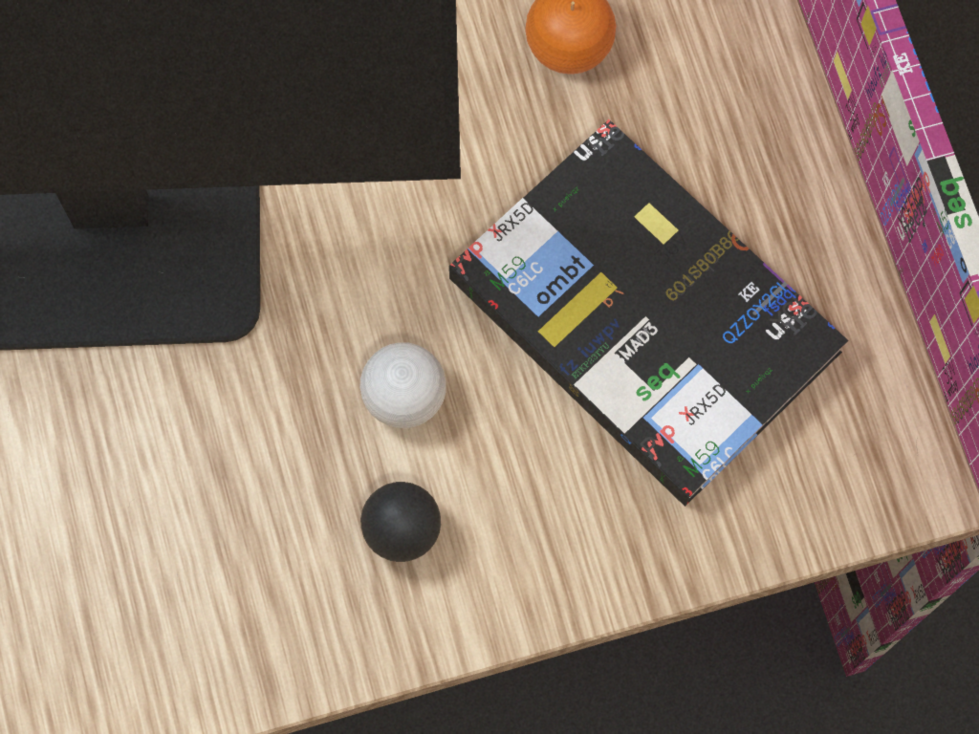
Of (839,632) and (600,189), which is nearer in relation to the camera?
(600,189)

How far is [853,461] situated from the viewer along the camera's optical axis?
4.949 ft

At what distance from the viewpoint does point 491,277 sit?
1519 mm

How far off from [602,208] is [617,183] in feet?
0.074

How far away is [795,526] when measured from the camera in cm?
149.4

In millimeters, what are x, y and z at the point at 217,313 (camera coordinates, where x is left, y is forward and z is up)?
(200, 1530, 40)

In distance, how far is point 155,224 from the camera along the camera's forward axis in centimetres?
155.1

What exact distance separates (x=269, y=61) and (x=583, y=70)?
367 mm

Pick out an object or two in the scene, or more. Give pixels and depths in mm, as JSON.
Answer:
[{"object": "book", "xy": [647, 311], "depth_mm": 1511}]

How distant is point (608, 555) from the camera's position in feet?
4.879

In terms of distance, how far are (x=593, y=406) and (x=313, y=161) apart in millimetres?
268

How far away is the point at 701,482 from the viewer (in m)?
1.474

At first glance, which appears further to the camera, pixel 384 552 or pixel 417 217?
pixel 417 217

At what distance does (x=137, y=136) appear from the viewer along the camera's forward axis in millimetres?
1367

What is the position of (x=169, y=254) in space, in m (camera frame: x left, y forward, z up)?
(0.237, 1.543, 0.083)

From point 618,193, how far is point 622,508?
234mm

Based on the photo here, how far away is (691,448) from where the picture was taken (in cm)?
148.1

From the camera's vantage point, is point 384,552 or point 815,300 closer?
point 384,552
